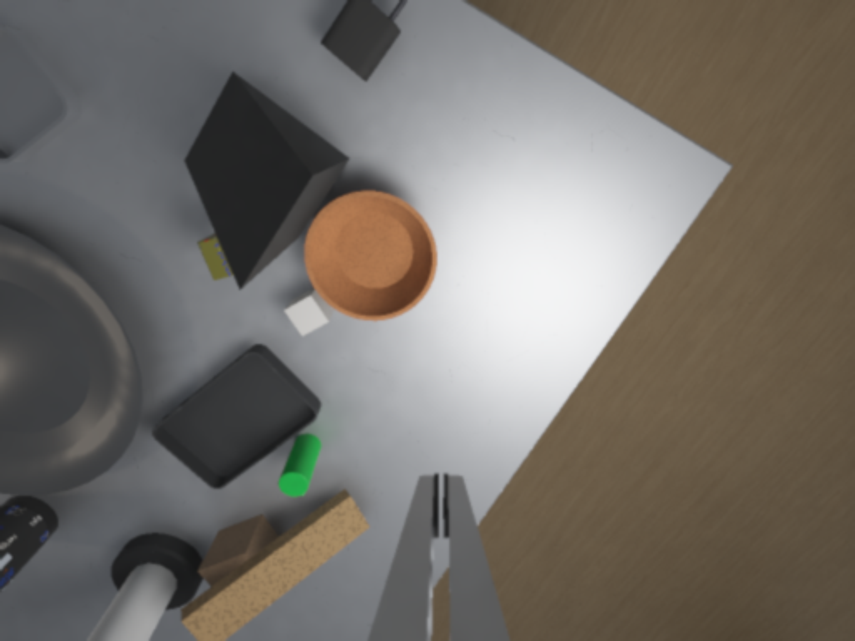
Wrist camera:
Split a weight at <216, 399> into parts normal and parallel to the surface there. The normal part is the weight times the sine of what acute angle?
90 degrees
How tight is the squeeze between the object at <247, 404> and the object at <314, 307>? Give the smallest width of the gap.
4.4 cm
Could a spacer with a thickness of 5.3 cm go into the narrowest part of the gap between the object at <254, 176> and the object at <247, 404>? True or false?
true
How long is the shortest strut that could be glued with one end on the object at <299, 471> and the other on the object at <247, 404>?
0.8 cm
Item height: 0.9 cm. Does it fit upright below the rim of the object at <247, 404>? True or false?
true
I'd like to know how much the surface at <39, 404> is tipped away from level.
0 degrees
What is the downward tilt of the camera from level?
69 degrees
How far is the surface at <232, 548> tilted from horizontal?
89 degrees
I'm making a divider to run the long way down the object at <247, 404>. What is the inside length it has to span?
13.3 cm
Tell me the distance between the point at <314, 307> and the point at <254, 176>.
13.0 cm
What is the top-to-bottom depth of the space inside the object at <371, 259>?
2.5 cm
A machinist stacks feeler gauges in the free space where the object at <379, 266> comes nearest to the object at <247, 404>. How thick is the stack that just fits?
8.4 cm
